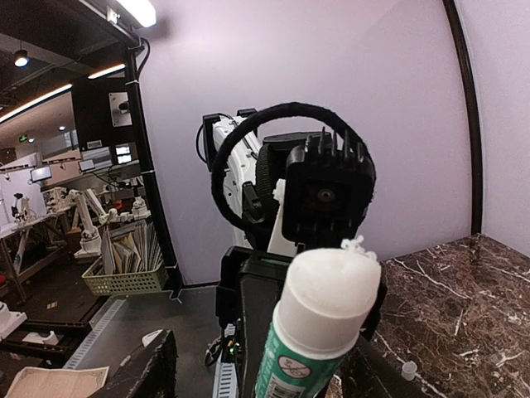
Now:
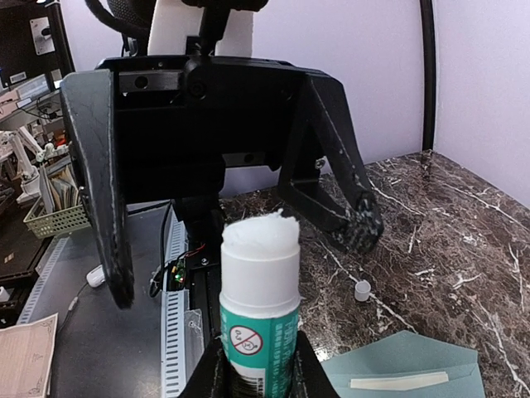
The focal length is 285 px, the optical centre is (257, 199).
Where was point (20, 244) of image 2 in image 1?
[65, 294]
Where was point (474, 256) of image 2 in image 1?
[517, 335]
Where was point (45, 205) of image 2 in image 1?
[104, 265]
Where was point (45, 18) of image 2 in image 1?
[124, 93]
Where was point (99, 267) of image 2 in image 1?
[156, 332]
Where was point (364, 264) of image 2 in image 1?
[412, 346]
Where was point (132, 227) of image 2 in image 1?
[190, 301]
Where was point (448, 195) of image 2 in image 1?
[494, 277]
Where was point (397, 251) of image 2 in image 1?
[444, 334]
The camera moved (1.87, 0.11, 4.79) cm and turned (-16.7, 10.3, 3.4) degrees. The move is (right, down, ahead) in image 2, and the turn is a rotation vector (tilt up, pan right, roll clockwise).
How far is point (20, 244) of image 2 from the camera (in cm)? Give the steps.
Match in image 1: (65, 294)
Lens distortion: too large to triangulate
Estimated depth ≈ 212.2 cm
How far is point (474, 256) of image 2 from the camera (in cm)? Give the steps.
Match in image 1: (517, 335)
Lens distortion: too large to triangulate
Estimated depth ≈ 41.2 cm
